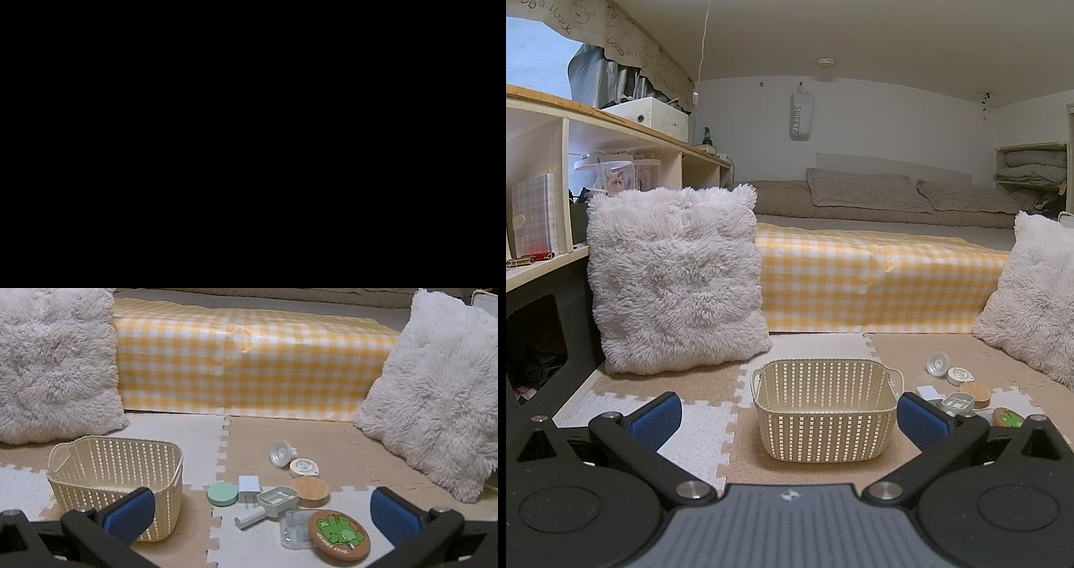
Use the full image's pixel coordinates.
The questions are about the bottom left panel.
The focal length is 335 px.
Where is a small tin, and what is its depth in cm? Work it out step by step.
Position in the image: (304, 467)
Edge pixels: (289, 468), (317, 467)
Span in the image = sqrt((317 - 289)^2 + (468 - 467)^2) = 28 px
Physical span: about 5.4 cm
Depth = focal length * physical span / span in the image = 335 * 5.4 / 28 = 64.6 cm
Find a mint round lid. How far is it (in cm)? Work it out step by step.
Position in the image: (223, 494)
Edge pixels: (206, 494), (238, 494)
Span in the image = 238 - 206 = 32 px
Physical span: about 5.2 cm
Depth = focal length * physical span / span in the image = 335 * 5.2 / 32 = 54.4 cm
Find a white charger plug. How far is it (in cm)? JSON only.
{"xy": [248, 488], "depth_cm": 52.6}
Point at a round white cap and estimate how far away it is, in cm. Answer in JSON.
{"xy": [282, 453], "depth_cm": 63.5}
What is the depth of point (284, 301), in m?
1.735
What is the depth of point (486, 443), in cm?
51.7
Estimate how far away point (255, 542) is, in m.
0.449
